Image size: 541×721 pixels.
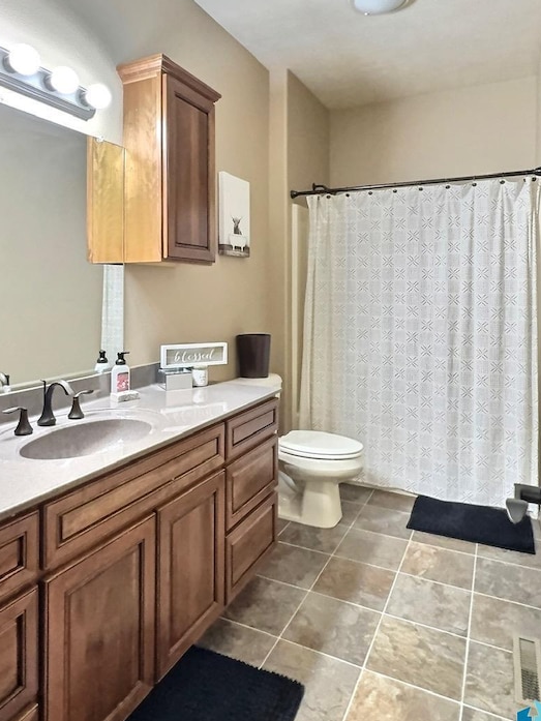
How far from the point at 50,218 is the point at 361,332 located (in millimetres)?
1972

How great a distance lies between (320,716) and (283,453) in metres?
1.29

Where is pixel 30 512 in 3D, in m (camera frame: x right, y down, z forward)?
(-0.49, 0.31, 1.00)

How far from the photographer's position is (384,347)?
3.05m

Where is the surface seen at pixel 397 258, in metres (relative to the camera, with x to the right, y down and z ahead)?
(0.77, -0.62, 3.00)

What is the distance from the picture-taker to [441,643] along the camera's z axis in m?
1.78

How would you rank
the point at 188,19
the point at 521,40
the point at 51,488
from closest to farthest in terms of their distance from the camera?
the point at 51,488
the point at 188,19
the point at 521,40

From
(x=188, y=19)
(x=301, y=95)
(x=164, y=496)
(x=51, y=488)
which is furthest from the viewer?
(x=301, y=95)

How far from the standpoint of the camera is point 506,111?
3.15 meters

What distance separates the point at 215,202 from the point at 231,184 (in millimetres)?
417

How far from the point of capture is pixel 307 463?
2.55 m

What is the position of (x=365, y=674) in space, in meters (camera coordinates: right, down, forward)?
(0.31, 1.03, 1.63)

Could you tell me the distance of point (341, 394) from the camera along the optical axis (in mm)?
3164

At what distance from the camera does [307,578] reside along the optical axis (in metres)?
2.15

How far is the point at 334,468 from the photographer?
2.52m

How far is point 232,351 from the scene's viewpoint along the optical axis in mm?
2751

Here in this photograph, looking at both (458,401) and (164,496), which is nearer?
(164,496)

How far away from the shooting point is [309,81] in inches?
125

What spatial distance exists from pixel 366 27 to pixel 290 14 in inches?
16.6

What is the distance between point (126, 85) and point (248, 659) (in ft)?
7.03

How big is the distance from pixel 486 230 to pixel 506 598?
1867mm

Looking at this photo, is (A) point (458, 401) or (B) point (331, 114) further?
(B) point (331, 114)
